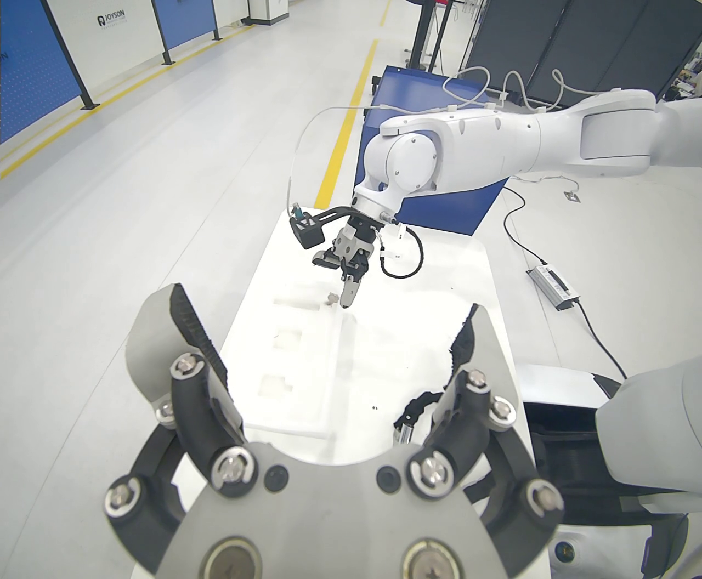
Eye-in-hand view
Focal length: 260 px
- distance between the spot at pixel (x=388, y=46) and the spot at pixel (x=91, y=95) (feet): 14
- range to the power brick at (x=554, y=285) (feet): 5
